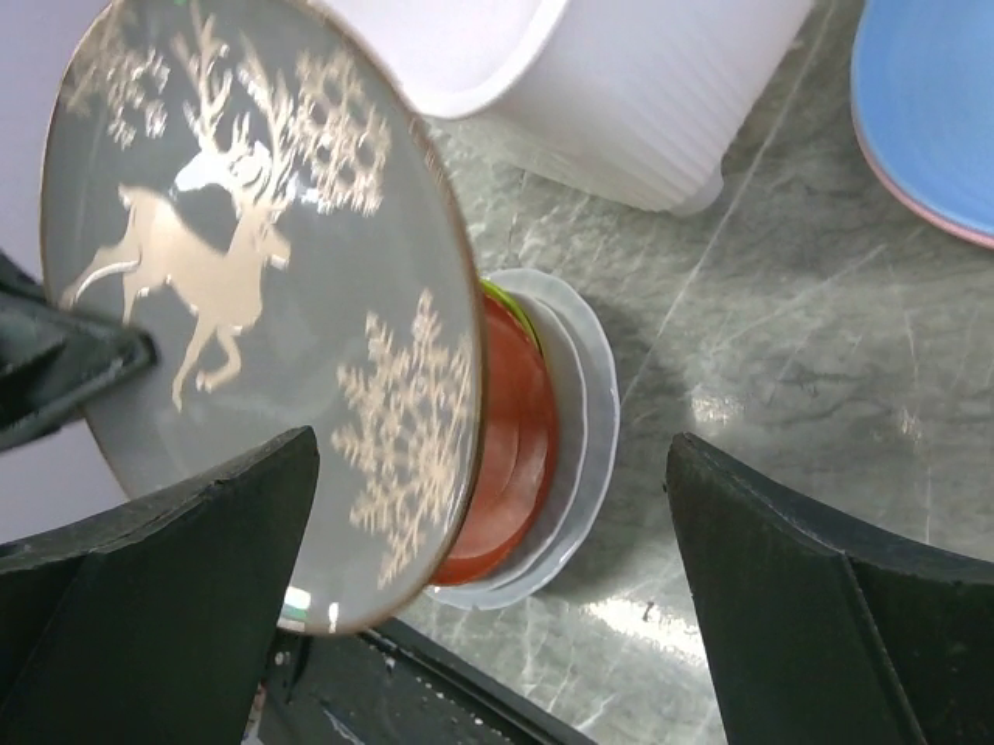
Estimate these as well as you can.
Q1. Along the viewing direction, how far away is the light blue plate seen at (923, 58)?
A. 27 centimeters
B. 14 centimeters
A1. A

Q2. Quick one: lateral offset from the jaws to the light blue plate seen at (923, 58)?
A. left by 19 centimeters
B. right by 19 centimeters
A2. B

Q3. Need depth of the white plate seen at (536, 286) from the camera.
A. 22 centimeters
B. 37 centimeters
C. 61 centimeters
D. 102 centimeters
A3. B

